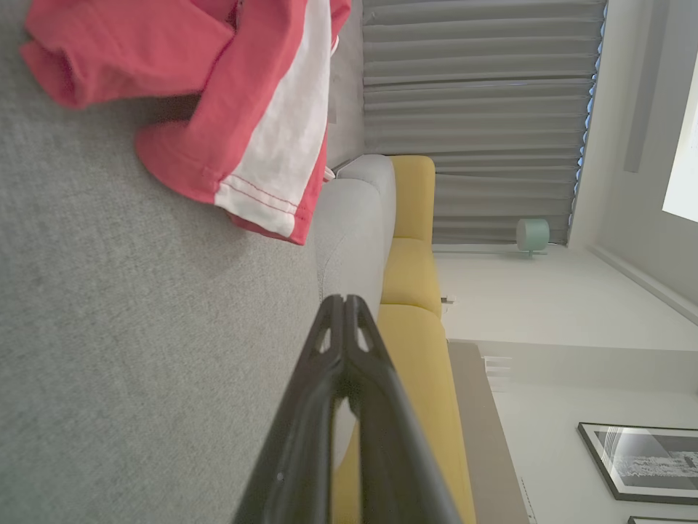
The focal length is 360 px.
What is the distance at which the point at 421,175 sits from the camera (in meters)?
2.83

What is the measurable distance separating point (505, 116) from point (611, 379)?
246.0 cm

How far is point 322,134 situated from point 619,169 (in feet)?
13.19

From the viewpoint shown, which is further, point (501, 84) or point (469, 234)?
point (469, 234)

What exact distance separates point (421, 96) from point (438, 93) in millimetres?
154

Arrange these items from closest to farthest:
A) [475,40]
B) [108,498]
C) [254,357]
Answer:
1. [108,498]
2. [254,357]
3. [475,40]

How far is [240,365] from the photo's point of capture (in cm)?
21.6

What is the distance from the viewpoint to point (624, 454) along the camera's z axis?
1.55 metres

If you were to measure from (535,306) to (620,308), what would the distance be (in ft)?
1.80

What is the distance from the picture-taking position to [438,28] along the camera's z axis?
321.2 centimetres

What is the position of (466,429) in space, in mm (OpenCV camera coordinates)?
(480, 686, 1424)

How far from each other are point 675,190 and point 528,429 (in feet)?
6.74

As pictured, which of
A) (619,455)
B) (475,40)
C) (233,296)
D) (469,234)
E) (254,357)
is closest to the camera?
(233,296)

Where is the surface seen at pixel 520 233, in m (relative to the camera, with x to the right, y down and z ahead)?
(1.520, -0.253, 3.192)

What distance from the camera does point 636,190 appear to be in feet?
9.88

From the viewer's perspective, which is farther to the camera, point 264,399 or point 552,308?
point 552,308

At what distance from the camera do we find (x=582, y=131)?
3.32 meters

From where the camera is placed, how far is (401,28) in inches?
128.18

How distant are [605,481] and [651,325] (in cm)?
114.9

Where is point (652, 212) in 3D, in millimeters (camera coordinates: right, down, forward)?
(2397, -395, 2796)

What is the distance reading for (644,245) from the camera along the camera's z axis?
112.98 inches

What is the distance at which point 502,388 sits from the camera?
6.589 feet

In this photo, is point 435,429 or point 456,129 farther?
point 456,129
